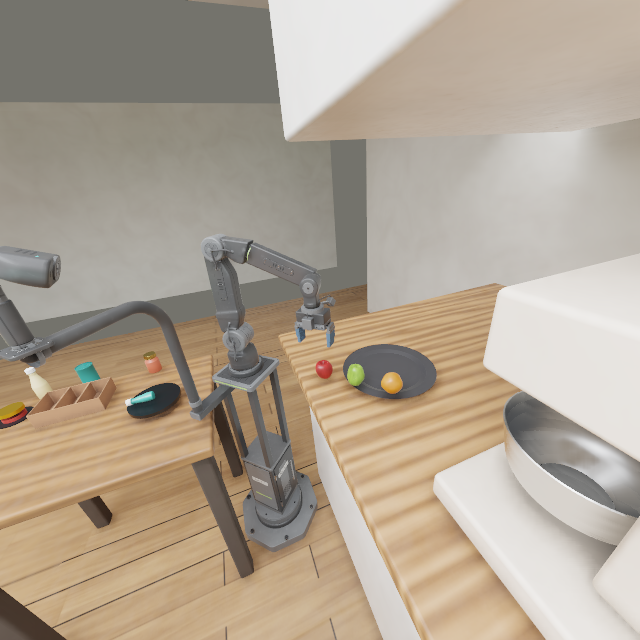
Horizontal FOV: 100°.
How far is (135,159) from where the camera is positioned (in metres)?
4.021

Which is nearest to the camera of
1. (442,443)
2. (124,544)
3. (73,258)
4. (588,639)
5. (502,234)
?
(588,639)

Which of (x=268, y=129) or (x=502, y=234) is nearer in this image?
(x=502, y=234)

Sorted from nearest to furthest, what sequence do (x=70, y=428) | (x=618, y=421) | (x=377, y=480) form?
(x=618, y=421)
(x=377, y=480)
(x=70, y=428)

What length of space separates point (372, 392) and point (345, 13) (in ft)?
2.725

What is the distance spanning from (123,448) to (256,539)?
0.825 m

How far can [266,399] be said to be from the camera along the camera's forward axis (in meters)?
2.206

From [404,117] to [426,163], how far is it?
172.1cm

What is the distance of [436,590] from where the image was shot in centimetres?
43.5

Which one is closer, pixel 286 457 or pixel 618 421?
pixel 618 421

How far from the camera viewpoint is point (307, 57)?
55.8cm

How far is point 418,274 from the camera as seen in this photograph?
2.473m

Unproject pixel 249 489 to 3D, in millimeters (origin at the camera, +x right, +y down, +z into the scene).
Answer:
(-405, 973, 1537)

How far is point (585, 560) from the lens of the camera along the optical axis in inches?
16.11

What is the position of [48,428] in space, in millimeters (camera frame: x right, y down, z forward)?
(-975, 390, 961)

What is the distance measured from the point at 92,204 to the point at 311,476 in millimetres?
4971

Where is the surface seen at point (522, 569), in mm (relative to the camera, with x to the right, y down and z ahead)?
(307, 379, 406)

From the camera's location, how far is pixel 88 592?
3.872 ft

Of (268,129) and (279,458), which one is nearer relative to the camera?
(279,458)

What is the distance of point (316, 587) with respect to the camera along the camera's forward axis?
1.132 meters

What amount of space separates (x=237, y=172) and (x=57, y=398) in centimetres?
447.1

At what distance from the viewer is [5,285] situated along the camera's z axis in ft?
13.304

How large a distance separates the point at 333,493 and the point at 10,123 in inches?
225.25
